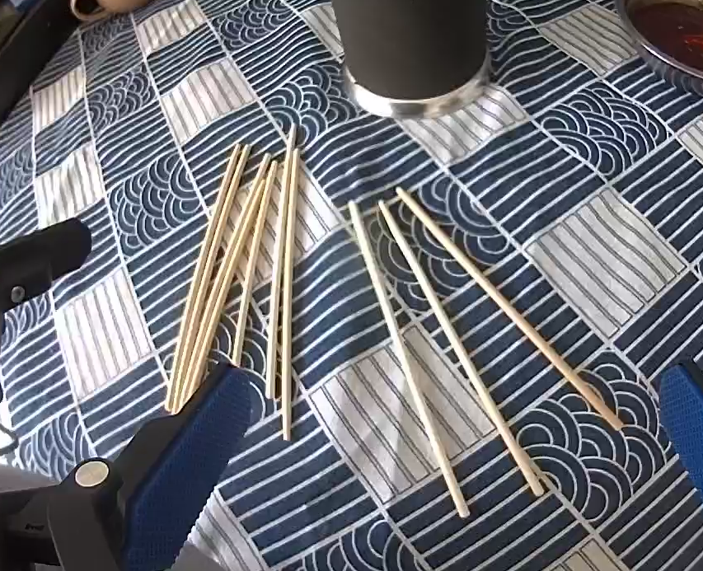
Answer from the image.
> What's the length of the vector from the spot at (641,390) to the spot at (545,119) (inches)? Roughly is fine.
about 8 inches
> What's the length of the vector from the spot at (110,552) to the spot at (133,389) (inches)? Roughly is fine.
about 11 inches
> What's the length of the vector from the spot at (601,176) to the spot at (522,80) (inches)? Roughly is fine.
about 4 inches
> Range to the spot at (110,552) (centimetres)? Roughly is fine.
about 6 centimetres
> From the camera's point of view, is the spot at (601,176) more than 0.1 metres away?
yep
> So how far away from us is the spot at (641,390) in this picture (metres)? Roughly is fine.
about 0.24 metres
